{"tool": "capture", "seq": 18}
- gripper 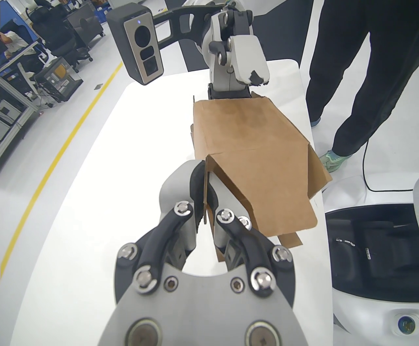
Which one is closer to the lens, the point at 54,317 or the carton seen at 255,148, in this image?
carton seen at 255,148
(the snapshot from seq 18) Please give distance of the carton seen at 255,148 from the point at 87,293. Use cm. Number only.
40.0
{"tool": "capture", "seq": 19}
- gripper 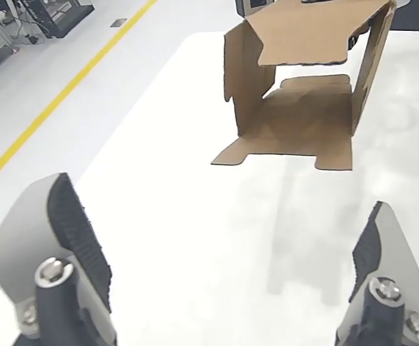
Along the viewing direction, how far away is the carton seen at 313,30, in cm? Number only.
15.5
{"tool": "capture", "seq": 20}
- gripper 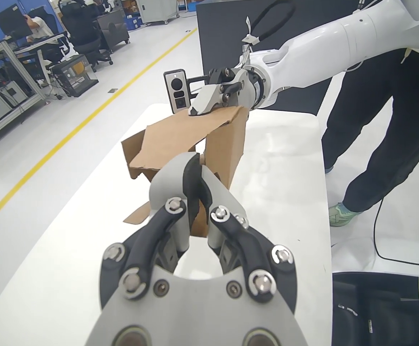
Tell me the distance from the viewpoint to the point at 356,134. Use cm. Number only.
84.8
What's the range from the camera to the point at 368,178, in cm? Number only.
78.5
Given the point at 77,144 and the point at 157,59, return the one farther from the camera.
point at 157,59
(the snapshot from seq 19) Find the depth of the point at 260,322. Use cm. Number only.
31.2
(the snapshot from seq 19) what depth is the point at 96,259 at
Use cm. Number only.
10.0
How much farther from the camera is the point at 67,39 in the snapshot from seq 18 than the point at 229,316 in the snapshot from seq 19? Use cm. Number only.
223.6
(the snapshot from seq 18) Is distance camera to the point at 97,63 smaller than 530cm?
yes
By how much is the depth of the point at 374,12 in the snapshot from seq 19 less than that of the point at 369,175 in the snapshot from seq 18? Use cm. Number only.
41.4
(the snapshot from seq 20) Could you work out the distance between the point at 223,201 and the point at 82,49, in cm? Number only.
407.2
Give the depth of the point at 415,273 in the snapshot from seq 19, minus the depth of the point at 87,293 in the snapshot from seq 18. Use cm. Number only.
-19.6
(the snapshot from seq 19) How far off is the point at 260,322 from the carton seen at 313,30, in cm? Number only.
28.2
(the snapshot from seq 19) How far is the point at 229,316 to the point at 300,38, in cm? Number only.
28.7
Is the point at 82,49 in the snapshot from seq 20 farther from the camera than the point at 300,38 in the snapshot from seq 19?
yes
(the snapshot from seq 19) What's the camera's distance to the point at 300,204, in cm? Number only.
38.0
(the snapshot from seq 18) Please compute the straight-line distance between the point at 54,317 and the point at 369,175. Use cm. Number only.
103.7
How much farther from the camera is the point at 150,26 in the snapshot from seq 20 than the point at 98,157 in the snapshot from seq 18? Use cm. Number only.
411.5
